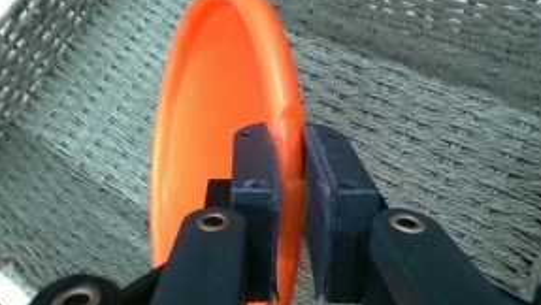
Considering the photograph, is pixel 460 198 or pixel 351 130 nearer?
pixel 460 198

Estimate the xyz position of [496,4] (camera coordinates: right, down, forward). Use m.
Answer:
(0.120, -0.079, 0.221)

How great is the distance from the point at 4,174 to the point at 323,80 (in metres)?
0.265

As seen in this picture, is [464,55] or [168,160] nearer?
[168,160]

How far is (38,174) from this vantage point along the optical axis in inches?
12.32

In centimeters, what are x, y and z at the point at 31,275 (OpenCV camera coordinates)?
(-13.1, 6.8, 22.0)

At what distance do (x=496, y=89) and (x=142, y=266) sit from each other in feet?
0.810

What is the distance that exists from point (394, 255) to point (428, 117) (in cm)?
20.9

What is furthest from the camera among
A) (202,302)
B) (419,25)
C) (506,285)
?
(419,25)

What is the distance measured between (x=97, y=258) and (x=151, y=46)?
6.63 inches

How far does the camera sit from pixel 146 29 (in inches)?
13.08

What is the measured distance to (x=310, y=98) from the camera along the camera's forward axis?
277mm

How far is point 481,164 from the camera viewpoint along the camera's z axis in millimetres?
240

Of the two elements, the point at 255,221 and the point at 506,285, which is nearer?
the point at 255,221

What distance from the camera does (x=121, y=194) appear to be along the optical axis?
29.0 centimetres

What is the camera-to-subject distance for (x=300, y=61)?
0.944ft

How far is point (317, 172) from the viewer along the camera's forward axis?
0.085m

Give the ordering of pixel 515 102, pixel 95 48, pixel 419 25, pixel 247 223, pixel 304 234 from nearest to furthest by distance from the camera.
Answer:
pixel 247 223 → pixel 304 234 → pixel 515 102 → pixel 419 25 → pixel 95 48

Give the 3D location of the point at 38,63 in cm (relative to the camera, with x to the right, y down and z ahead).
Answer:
(-19.4, -7.5, 32.7)

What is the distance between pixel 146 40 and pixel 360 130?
19.0 cm

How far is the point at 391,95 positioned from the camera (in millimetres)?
264

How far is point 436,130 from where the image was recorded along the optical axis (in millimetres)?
251
